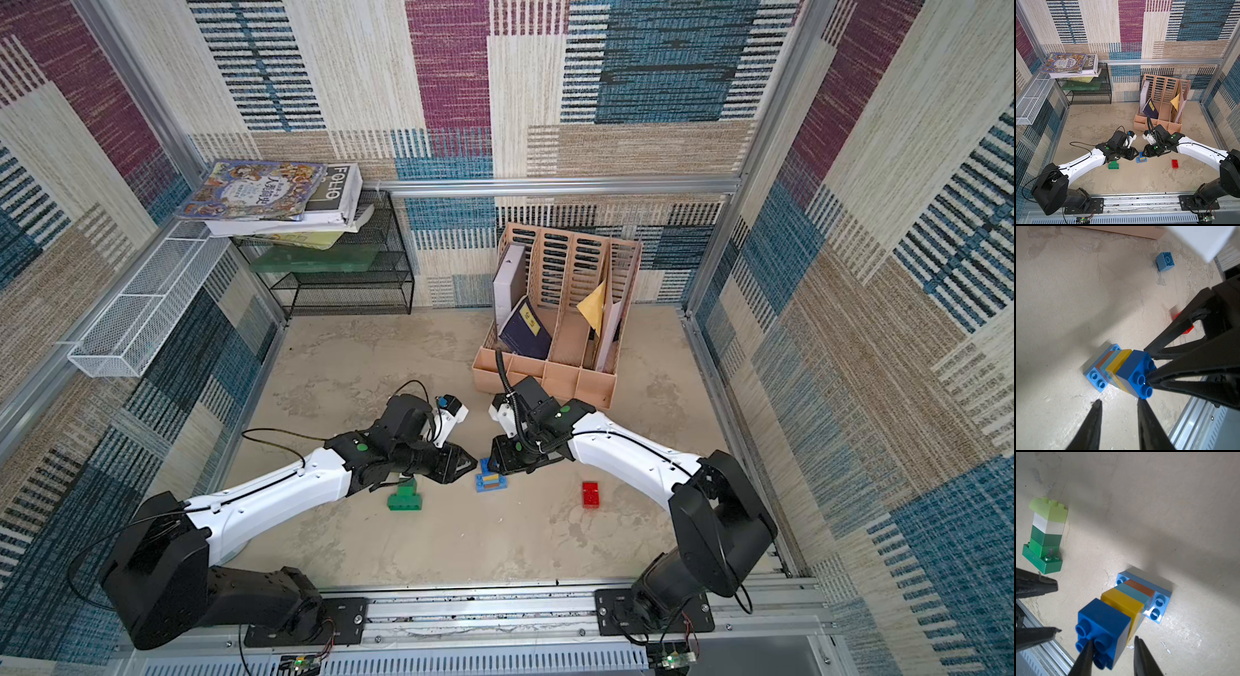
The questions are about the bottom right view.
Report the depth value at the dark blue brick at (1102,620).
about 0.088 m
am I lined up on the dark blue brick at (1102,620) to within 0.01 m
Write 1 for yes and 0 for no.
0
